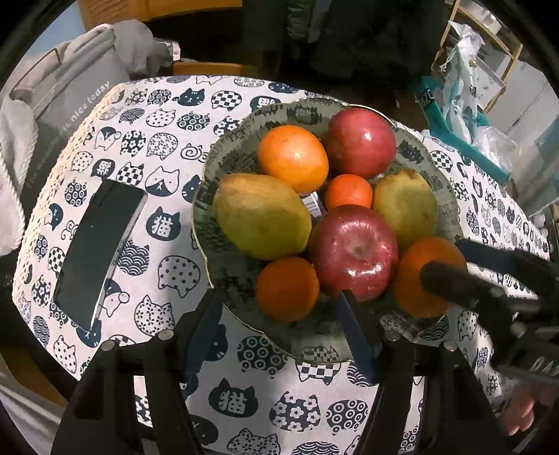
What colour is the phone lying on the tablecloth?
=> The phone is black.
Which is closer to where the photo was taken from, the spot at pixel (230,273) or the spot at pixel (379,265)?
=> It looks like the spot at pixel (379,265) is nearer.
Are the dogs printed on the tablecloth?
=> No, they're cats.
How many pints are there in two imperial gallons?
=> 16 pints
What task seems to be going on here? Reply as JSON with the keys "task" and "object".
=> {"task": "picking up or placing fruit with a gripper", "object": "round orange fruit"}
